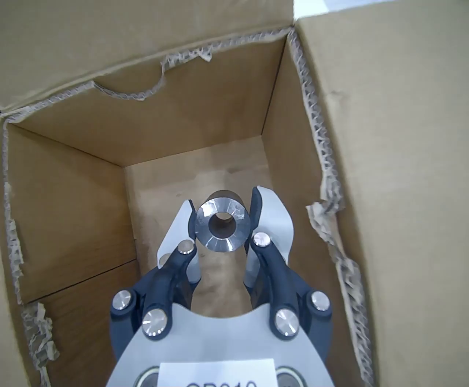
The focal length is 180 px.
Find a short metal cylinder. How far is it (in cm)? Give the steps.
Location: (224, 207)
Edges: (195, 220), (250, 220)
Apparent size = 250 - 195 = 55 px
Real size ~ 3.4 cm
Distance = focal length * real size / apparent size = 180 * 3.4 / 55 = 11.1 cm
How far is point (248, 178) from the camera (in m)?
0.27
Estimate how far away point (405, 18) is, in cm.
10.9
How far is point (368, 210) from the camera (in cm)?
10.6
